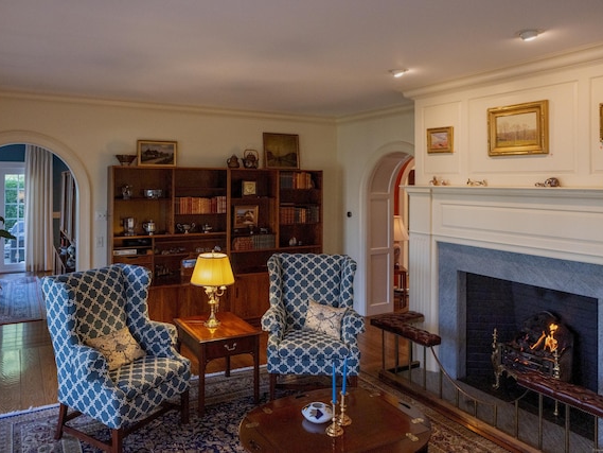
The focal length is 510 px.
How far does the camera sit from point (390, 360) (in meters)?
5.09

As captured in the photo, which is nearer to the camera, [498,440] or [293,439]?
[293,439]

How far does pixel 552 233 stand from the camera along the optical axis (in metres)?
3.72

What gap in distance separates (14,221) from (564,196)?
938 centimetres

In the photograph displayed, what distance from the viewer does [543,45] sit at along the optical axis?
344 centimetres

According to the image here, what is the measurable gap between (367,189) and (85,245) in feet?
11.5

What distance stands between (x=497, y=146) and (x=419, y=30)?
1459mm

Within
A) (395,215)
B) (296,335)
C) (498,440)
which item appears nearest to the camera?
(498,440)

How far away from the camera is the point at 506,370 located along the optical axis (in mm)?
4328

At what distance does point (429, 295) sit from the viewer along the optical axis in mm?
4836

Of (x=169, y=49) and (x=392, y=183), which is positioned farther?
(x=392, y=183)

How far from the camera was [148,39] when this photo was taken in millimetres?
3321

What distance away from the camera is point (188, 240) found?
6205mm

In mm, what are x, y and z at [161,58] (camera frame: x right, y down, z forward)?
(-1057, -1264, 3827)

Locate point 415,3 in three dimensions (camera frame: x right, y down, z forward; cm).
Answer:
(60, -117, 271)

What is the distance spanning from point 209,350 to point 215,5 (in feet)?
7.76

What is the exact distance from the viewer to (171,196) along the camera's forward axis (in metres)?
5.85

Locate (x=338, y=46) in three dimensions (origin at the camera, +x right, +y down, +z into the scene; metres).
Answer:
(0.25, -1.23, 3.50)

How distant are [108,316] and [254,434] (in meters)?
1.52

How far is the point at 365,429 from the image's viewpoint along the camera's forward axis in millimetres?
2741

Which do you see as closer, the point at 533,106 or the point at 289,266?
the point at 533,106

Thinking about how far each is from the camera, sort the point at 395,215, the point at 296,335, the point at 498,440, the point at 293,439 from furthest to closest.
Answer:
the point at 395,215, the point at 296,335, the point at 498,440, the point at 293,439

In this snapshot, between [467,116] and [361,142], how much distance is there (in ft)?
7.56
